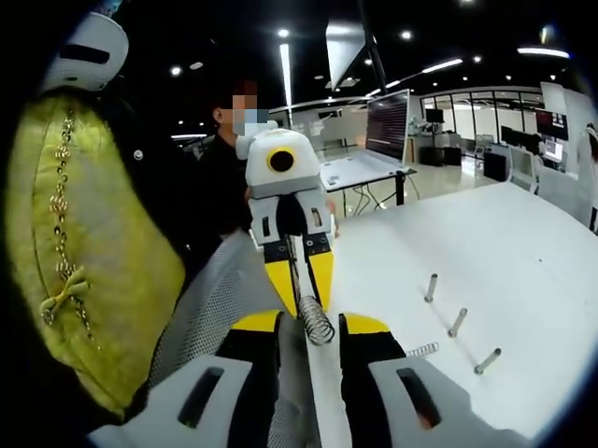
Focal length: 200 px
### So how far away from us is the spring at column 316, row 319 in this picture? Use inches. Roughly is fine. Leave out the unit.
5

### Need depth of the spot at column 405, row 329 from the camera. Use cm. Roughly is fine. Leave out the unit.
25

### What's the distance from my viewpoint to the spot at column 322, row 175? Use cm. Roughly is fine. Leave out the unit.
66

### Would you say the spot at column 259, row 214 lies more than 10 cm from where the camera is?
Yes

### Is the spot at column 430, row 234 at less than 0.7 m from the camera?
Yes

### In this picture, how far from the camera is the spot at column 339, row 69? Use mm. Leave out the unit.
569

